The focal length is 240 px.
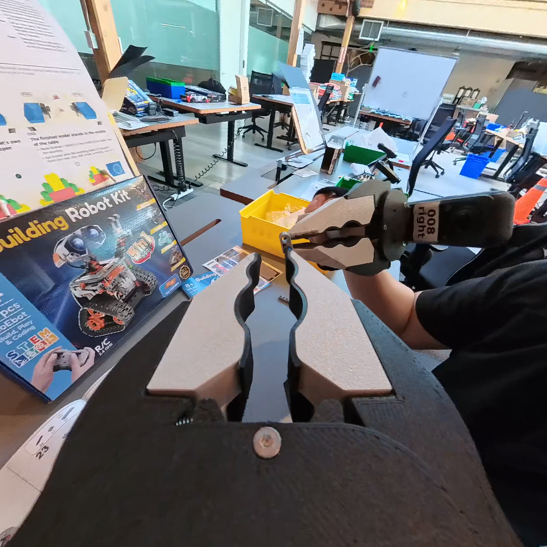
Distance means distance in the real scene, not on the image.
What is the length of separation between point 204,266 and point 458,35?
7.449m

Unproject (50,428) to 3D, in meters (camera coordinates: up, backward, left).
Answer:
(-0.198, -0.304, 0.284)

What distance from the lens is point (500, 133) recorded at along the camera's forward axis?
4398 millimetres

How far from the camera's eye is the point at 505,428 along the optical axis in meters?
0.253

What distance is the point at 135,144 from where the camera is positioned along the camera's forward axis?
1769 millimetres

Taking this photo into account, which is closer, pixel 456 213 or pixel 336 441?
pixel 336 441

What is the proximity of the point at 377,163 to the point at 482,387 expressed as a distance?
985 millimetres

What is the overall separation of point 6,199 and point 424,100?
13.381ft

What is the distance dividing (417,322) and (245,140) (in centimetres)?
507.6

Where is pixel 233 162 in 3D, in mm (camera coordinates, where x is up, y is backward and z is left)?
(1610, -3503, 587)

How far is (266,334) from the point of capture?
48.4cm

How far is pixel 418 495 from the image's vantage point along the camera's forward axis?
42mm

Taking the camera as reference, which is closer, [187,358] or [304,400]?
[187,358]

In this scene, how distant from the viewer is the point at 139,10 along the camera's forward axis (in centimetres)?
366.5

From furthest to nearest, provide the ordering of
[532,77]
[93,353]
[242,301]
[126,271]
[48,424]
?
[532,77] > [126,271] > [93,353] > [48,424] > [242,301]

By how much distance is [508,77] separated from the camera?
488.4 cm

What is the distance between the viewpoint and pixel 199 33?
185.18 inches
